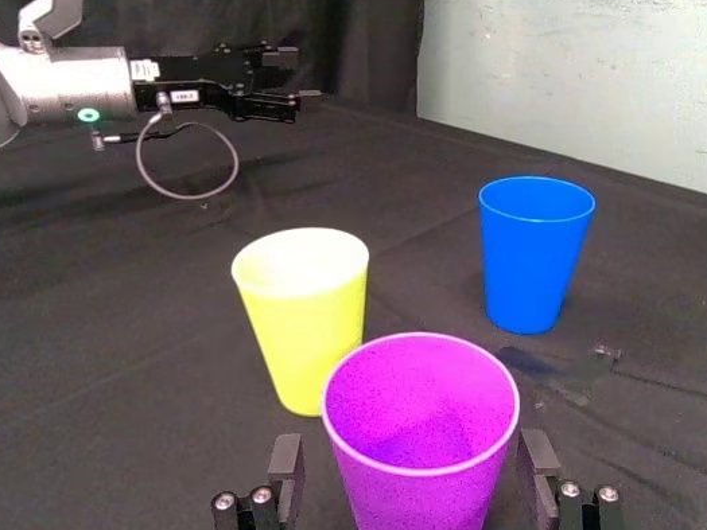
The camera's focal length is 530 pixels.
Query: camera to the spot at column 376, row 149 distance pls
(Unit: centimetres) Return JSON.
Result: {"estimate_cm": 63.2}
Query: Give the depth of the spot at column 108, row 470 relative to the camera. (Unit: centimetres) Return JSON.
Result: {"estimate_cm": 25.2}
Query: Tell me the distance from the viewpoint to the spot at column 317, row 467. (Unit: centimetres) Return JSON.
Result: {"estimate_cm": 24.5}
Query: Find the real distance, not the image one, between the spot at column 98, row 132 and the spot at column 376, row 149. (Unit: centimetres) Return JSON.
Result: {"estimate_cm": 29.7}
